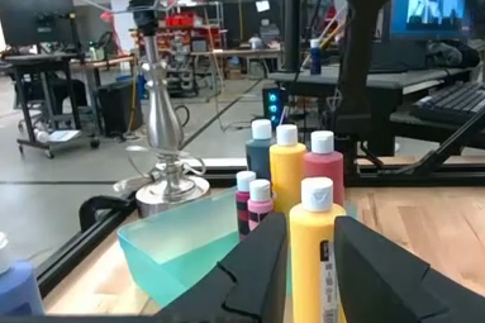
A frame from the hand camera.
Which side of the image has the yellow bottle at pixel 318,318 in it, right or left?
right
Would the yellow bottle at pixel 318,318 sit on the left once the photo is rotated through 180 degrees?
yes
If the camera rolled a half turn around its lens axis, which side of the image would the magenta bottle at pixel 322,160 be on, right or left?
left
